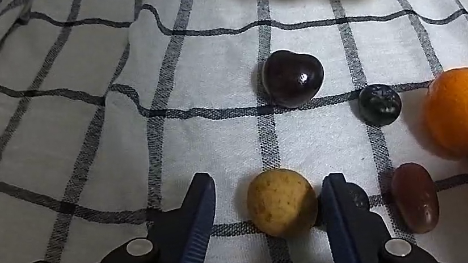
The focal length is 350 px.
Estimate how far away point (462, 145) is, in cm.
14.6
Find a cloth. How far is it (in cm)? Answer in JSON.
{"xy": [21, 134], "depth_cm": 14.8}
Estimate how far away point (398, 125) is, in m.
0.170
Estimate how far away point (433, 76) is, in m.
0.193
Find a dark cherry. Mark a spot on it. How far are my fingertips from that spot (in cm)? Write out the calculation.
Where the fingertips would meet: pixel (266, 183), depth ≈ 13.1 cm
Dark cherry: pixel (292, 77), depth ≈ 16.1 cm
Ahead = object depth − fingertip depth = 16.1 − 13.1 = 3.0 cm
Right of the fingertips ≈ 1.2 cm
Down from the fingertips ≈ -4.2 cm
Total distance = √(ahead² + right² + down²) = √(3.0² + 1.2² + (-4.2)²) = 5.3 cm
